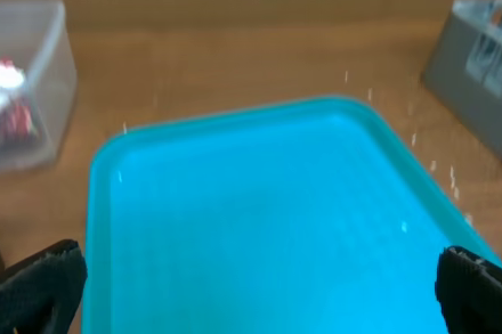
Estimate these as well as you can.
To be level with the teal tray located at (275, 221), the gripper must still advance 18.1 centimeters.
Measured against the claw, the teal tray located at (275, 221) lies right.
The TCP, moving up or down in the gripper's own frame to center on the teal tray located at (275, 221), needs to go 13.9 centimeters down.
